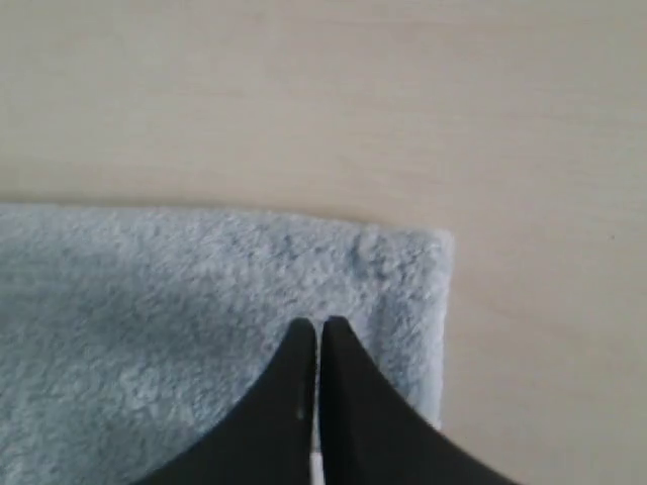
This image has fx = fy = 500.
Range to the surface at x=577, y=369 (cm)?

I'd say 14.1 centimeters.

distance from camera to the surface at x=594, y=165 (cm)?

Looks like 14.5 centimeters.

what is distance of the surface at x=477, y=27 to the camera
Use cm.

It's 15.1 centimeters away.

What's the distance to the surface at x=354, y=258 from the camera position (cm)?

Looks like 14.5 centimeters.

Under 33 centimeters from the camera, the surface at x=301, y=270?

yes

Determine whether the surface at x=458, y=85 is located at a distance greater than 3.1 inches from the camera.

yes

